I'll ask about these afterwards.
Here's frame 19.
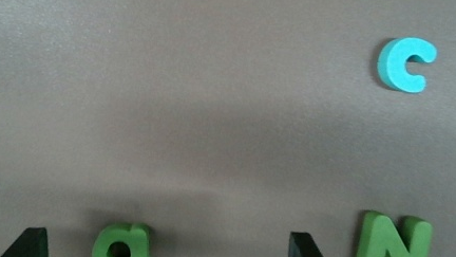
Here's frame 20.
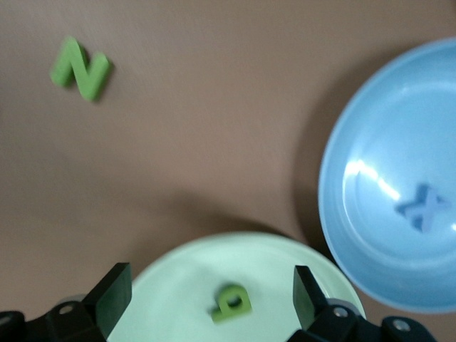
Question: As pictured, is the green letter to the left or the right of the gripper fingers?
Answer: left

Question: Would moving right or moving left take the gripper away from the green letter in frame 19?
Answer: left

